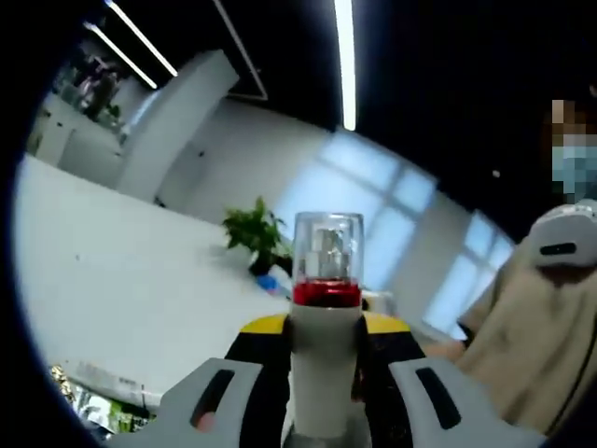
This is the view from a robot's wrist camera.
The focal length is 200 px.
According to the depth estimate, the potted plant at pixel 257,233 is 0.99 m from the camera.
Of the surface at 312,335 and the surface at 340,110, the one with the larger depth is the surface at 340,110.
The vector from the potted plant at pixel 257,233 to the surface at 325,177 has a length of 1.66 m.
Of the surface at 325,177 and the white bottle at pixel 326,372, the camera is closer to the white bottle at pixel 326,372.
